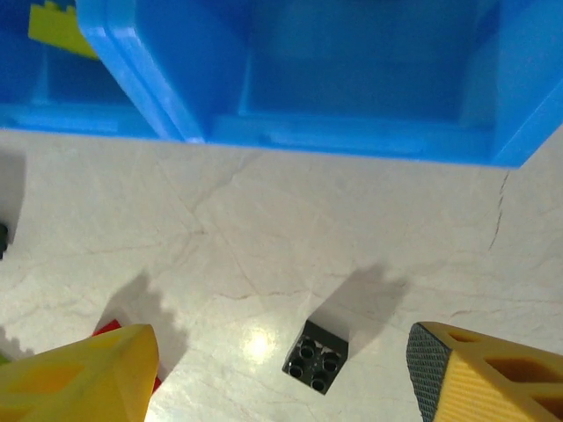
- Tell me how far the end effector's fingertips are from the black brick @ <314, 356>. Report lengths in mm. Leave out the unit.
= 137
